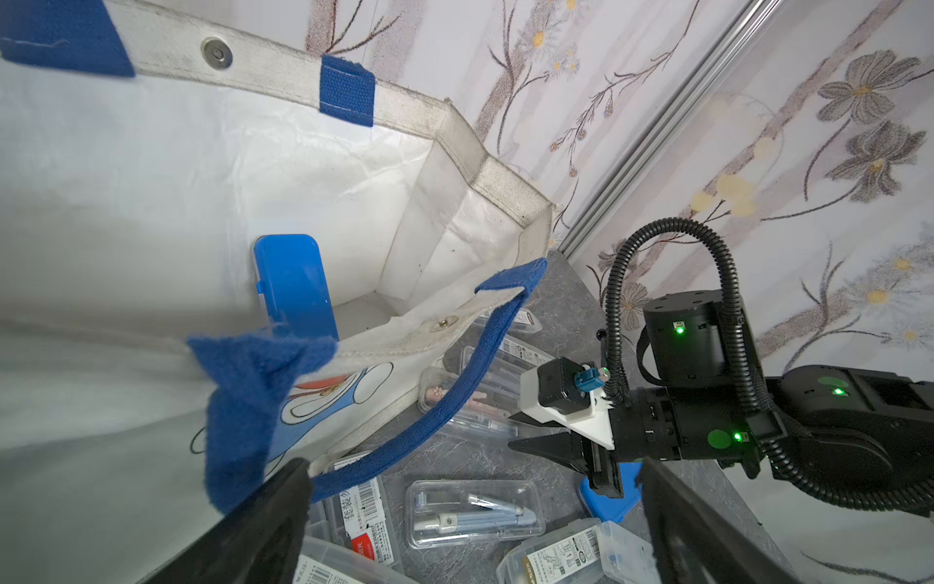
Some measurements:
Distance from the fingertips to the blue case near x=293, y=283: 233 mm.
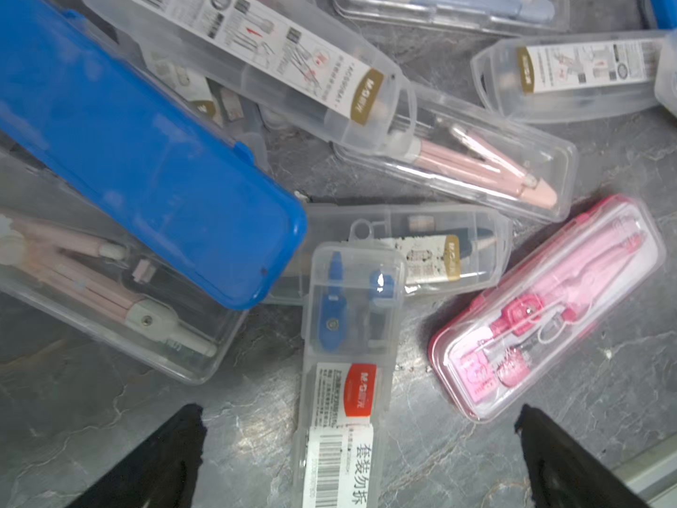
Distance from the fingertips to the pink case near x=547, y=305: 130 mm.
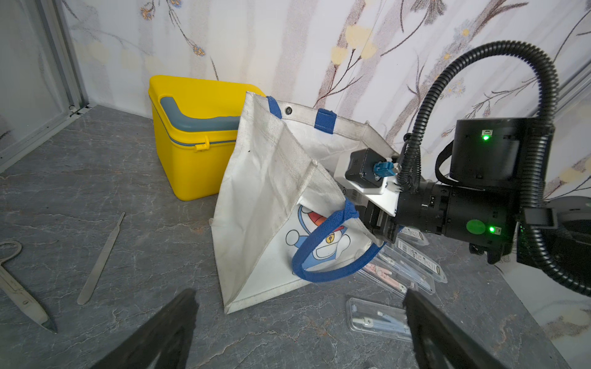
Distance from the fingertips to the scalpel near x=102, y=259: 314 mm.
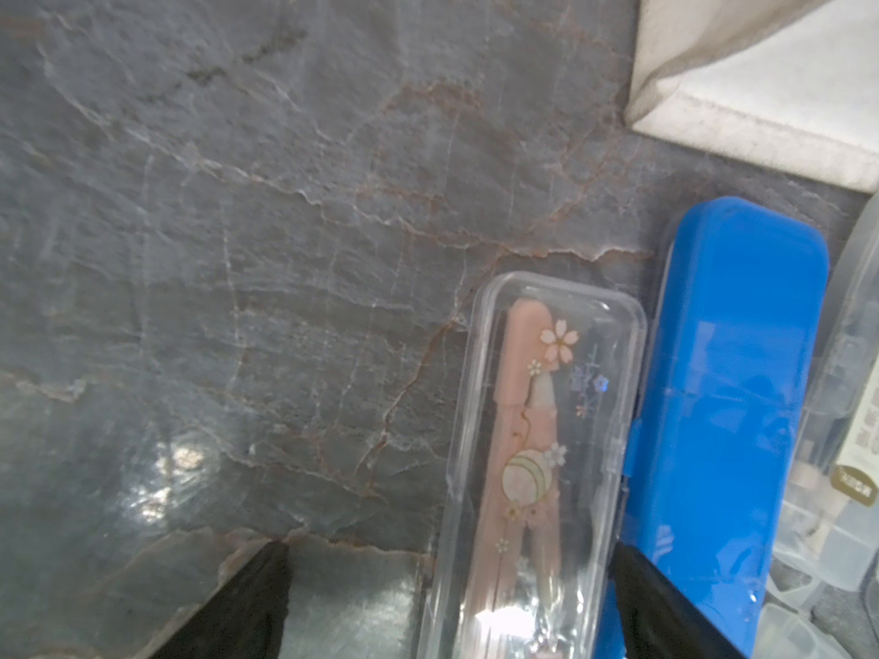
Distance from the fingertips to the blue case near x=724, y=408: 84 mm.
